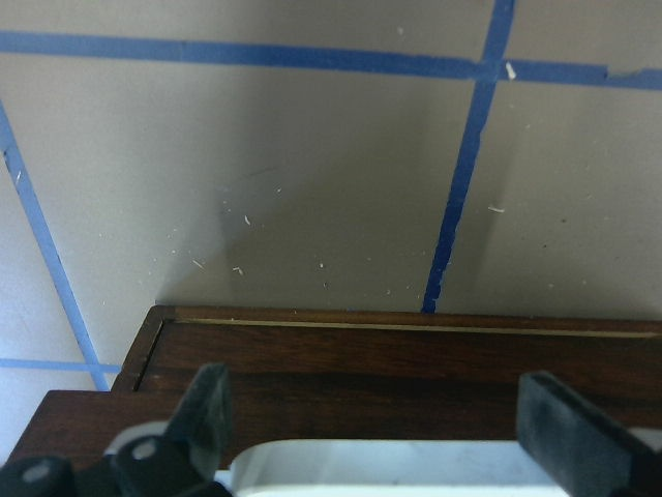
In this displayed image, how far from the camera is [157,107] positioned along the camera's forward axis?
236 mm

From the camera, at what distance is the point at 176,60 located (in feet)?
0.73

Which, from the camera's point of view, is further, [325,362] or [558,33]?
[325,362]

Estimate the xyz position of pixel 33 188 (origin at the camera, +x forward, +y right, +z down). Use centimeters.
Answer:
(26.6, -16.9, -3.2)

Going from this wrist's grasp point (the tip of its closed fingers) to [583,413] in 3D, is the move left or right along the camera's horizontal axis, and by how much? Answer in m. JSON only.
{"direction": "right", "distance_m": 0.044}

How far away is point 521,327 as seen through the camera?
0.31 m

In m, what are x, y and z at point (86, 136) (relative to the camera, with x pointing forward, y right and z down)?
(0.246, -0.129, -0.056)

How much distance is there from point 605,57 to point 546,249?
11.1 centimetres

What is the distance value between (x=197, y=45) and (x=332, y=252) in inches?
5.25

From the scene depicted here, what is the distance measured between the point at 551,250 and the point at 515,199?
0.151ft

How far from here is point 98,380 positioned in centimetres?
37.0

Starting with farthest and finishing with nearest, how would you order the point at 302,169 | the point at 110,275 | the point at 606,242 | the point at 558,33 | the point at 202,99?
the point at 110,275 > the point at 606,242 > the point at 302,169 > the point at 202,99 > the point at 558,33

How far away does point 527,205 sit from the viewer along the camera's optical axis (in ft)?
0.88

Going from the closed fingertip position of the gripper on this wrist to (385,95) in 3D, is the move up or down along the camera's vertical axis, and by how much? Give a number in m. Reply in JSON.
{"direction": "up", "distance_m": 0.111}

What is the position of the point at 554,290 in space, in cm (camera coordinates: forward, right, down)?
(30.7, 13.7, 2.8)

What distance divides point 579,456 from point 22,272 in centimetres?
32.3

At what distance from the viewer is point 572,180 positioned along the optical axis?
258 mm

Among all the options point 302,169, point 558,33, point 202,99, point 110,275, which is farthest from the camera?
point 110,275

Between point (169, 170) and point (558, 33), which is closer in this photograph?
point (558, 33)

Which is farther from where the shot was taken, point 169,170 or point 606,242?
point 606,242

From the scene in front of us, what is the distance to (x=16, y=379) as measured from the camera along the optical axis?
373 mm

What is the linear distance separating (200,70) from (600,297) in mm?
272

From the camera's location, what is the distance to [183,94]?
0.23 m

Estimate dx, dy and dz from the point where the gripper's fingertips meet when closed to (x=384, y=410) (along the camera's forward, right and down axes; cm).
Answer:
(10.1, 1.3, 4.9)

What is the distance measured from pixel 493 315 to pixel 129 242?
0.765 ft

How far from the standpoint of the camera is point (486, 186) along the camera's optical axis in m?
0.26

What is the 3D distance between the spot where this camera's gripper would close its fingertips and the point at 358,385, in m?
0.12
